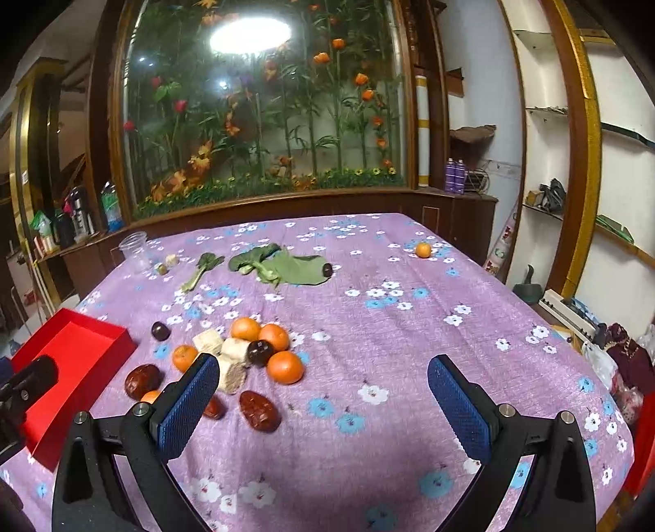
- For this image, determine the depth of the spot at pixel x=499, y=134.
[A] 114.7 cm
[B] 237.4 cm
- [A]
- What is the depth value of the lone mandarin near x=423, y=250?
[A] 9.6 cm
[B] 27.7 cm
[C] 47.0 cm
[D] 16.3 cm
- [C]
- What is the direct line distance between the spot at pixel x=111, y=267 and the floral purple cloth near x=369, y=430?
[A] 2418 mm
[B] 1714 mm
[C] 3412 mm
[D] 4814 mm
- [B]
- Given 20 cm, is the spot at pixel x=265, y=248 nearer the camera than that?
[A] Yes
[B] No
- [B]
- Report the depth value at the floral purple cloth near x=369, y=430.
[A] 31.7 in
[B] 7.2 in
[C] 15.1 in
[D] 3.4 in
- [B]
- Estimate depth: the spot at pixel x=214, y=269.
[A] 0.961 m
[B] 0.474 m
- [B]
